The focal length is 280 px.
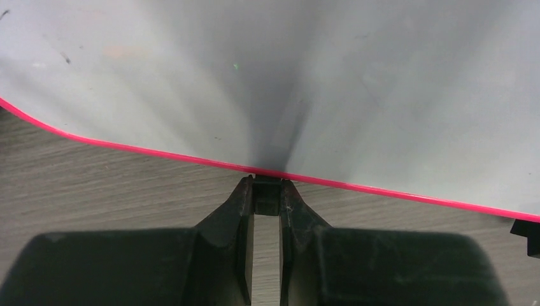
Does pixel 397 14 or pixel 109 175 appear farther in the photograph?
pixel 109 175

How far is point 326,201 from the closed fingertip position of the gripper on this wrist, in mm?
39

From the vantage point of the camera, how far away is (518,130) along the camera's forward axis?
13.5 cm

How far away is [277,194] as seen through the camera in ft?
0.479

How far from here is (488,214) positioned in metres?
0.154

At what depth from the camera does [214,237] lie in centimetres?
7.6

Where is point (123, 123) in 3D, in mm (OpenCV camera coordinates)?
(-84, -18, 157)

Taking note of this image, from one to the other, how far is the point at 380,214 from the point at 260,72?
106 millimetres

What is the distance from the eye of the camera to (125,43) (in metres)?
0.144

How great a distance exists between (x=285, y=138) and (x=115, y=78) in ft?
0.324

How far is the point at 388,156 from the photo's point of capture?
0.151m

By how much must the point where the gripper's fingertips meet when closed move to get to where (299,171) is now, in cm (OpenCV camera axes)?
(1.9, -0.9, 0.8)

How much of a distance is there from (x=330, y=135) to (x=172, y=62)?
0.306 feet

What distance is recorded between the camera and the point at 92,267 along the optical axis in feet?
0.103

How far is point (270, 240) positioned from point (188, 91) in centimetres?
10.3

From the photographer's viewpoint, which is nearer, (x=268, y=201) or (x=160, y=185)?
(x=268, y=201)

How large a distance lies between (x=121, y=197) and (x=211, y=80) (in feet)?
0.328

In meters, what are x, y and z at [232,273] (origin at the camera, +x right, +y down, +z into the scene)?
(-0.008, 0.026, 0.060)

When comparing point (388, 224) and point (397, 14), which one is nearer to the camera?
point (397, 14)

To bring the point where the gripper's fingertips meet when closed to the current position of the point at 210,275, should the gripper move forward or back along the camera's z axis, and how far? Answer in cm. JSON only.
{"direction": "back", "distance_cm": 10.0}

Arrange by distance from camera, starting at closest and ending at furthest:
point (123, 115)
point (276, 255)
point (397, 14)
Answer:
point (397, 14), point (123, 115), point (276, 255)

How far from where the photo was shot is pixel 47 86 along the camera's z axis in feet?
0.502

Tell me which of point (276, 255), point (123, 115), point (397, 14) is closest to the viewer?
point (397, 14)

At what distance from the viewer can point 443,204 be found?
0.151 metres

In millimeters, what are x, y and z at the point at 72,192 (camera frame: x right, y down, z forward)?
(-132, 25, 183)

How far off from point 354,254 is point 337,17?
0.131 meters

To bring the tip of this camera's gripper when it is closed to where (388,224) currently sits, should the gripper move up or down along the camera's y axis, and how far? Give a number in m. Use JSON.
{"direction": "down", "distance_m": 0.023}
